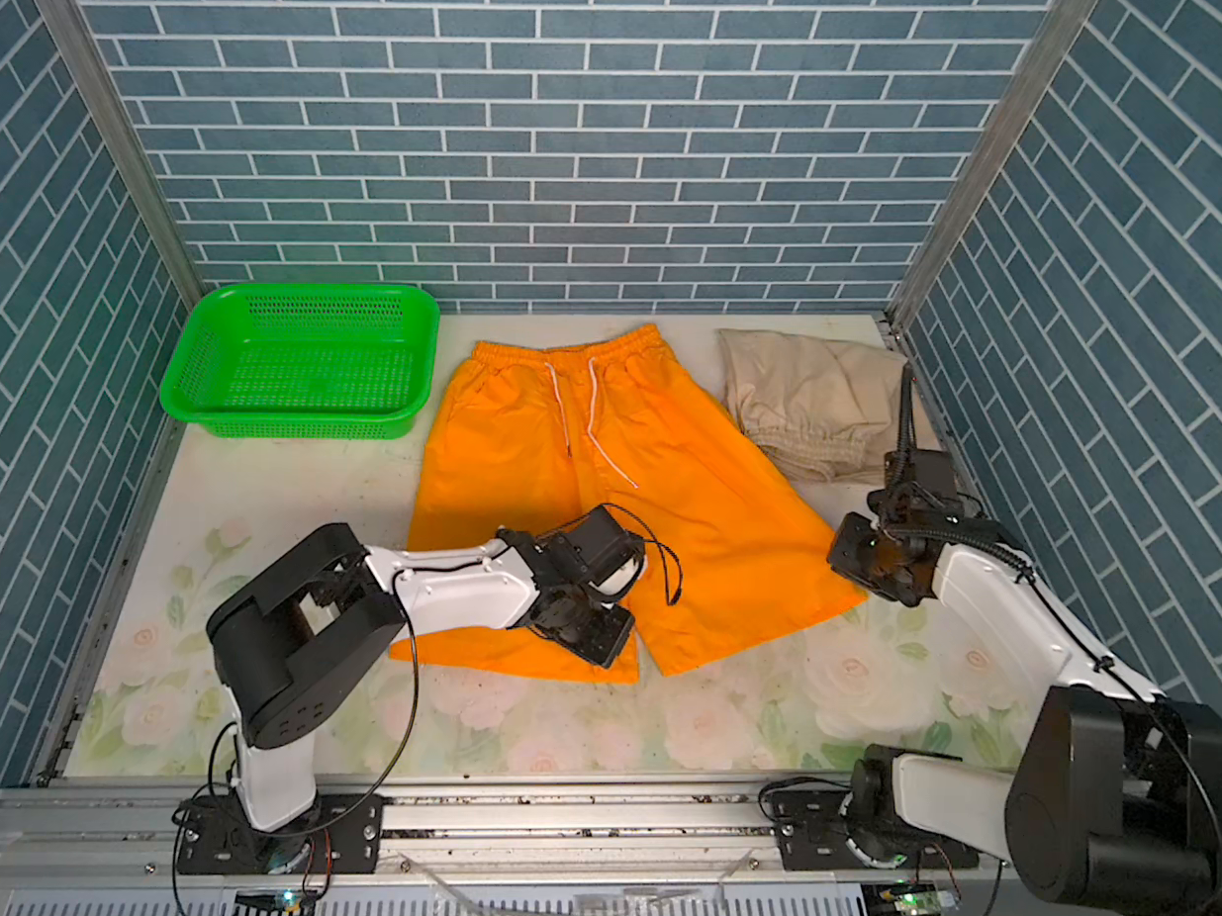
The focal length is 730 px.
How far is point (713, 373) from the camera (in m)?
1.171
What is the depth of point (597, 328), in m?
1.248
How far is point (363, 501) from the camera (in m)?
1.020
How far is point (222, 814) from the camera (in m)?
0.756
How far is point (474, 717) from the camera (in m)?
0.830
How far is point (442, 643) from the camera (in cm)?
87.1
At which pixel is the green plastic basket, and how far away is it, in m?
(265, 361), 1.182 m
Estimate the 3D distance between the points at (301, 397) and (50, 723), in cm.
51.3
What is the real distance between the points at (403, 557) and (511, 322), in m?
0.736
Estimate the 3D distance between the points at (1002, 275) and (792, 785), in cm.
73.6
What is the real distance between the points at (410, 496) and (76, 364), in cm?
46.0
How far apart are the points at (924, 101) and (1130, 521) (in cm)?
58.0
